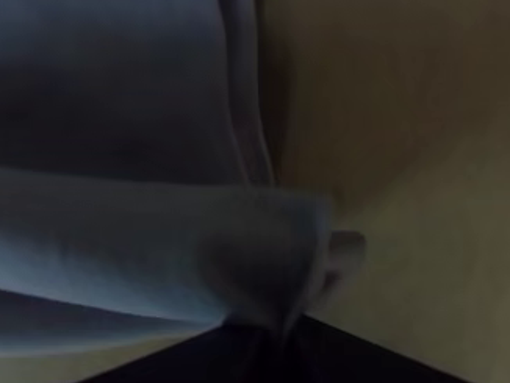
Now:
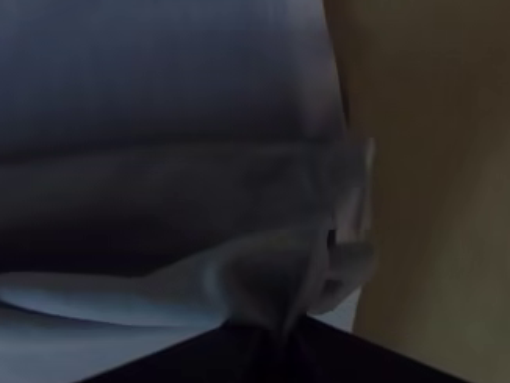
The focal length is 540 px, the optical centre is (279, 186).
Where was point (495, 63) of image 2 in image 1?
out of view
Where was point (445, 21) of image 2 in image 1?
out of view
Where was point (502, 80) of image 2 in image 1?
out of view
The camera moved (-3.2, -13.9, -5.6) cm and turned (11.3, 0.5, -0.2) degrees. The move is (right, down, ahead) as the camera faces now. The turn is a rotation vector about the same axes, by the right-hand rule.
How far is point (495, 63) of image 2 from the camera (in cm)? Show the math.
Same point in image 1: out of view, so can't triangulate
Estimated depth: about 16.9 cm
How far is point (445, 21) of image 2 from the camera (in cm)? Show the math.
Same point in image 1: out of view, so can't triangulate
Estimated depth: about 16.6 cm
